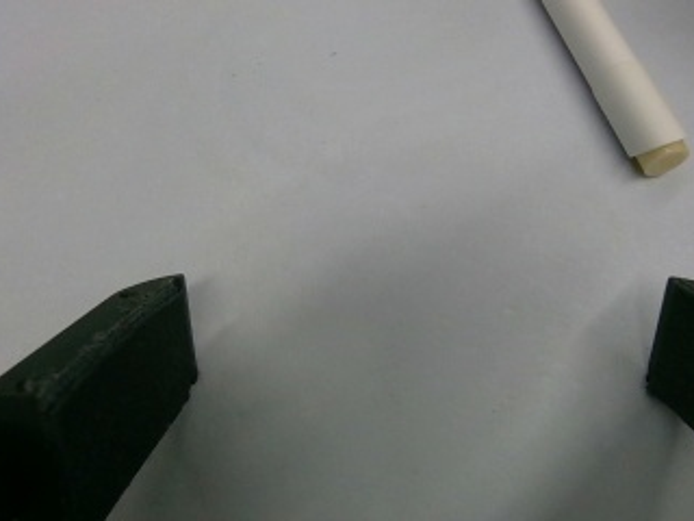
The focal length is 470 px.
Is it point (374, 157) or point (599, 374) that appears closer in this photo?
point (599, 374)

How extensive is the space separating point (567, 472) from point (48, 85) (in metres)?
0.17

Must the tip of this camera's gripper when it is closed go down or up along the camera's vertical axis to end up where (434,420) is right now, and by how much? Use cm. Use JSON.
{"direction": "down", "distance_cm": 2.5}

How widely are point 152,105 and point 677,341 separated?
0.450 feet

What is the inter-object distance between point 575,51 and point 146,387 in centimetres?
13.4

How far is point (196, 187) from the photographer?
122mm

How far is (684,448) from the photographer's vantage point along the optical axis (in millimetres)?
88

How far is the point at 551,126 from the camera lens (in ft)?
0.41

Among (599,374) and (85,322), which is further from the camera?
(599,374)

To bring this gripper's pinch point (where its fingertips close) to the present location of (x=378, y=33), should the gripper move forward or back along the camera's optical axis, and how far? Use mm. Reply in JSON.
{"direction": "forward", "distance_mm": 30}

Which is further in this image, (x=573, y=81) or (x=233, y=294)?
(x=573, y=81)

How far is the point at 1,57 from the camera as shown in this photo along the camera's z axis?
0.15 metres

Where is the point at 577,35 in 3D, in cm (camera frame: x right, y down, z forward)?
(6.5, -6.3, 12.6)

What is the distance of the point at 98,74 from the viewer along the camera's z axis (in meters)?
0.14

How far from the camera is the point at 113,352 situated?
6.5cm

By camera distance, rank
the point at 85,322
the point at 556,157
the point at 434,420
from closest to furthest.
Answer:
1. the point at 85,322
2. the point at 434,420
3. the point at 556,157

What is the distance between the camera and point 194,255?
114 mm

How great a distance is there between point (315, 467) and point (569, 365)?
0.185 feet

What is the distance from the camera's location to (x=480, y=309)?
10.3 centimetres

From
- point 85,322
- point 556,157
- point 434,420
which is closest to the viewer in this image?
point 85,322

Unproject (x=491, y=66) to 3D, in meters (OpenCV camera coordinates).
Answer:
(0.042, -0.057, 0.134)

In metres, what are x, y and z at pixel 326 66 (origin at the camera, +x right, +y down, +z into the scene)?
(-0.006, -0.057, 0.138)

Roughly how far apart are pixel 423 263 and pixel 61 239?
87 mm

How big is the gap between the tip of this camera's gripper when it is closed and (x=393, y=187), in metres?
0.03

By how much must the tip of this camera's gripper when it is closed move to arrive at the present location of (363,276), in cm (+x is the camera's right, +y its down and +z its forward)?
(-1.4, -0.4, -0.4)

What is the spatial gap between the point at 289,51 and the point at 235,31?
0.063 ft

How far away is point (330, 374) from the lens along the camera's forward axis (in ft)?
0.33
